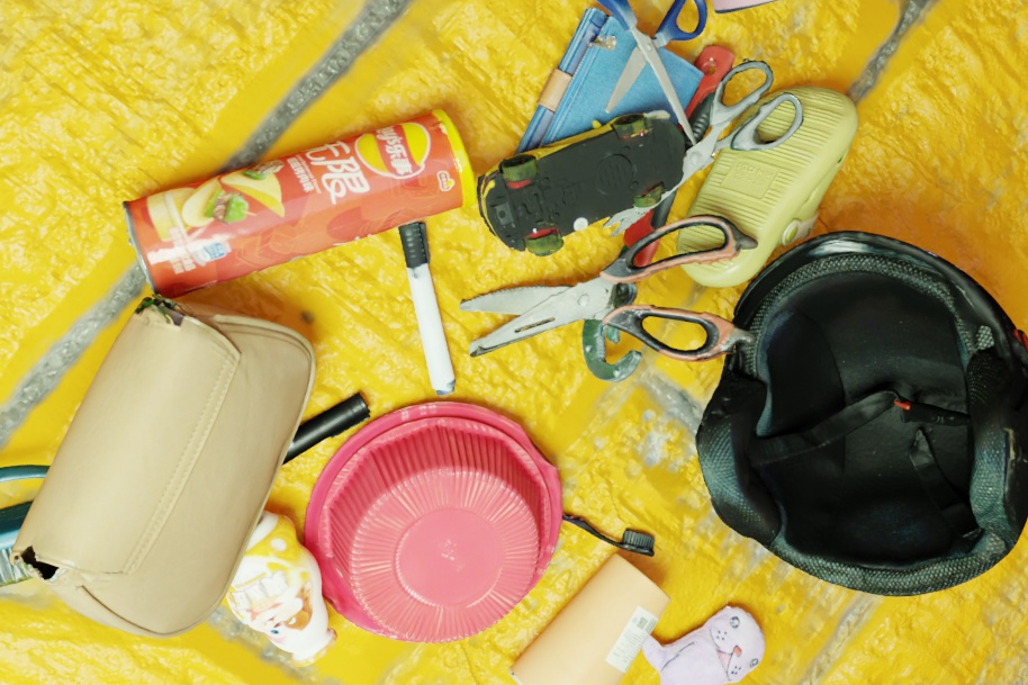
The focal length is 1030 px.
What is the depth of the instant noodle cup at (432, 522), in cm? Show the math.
Opposite edges: (305, 522), (562, 522)
True size: about 18.6 cm
Size in the image = 562 - 305 = 257 px
Distance = focal length * true size / size in the image = 1030 * 18.6 / 257 = 74.5 cm
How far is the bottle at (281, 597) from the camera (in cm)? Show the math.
Opposite edges: (238, 565), (336, 639)
True size: about 8.5 cm
Size in the image = sqrt((336 - 238)^2 + (639 - 565)^2) = 123 px
Distance = focal length * true size / size in the image = 1030 * 8.5 / 123 = 71.2 cm
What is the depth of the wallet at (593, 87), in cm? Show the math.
Opposite edges: (598, 7), (519, 152)
True size: about 12.3 cm
Size in the image = sqrt((598 - 519)^2 + (152 - 7)^2) = 165 px
Distance = focal length * true size / size in the image = 1030 * 12.3 / 165 = 76.8 cm
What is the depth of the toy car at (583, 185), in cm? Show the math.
Opposite edges: (487, 226), (682, 132)
True size: about 15.4 cm
Size in the image = sqrt((682 - 487)^2 + (226 - 132)^2) = 216 px
Distance = focal length * true size / size in the image = 1030 * 15.4 / 216 = 73.4 cm
